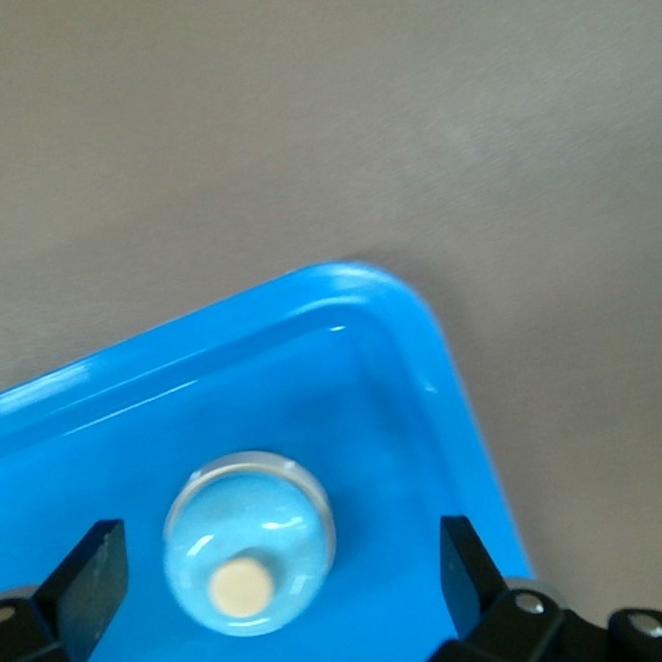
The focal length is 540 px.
- Work out how the tool tip must move in its own frame to touch the blue tray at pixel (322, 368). (in metres) Use a full sentence.
- Relative to the gripper's fingertips, the blue tray is positioned 0.013 metres to the right, 0.040 metres up and 0.049 metres forward.
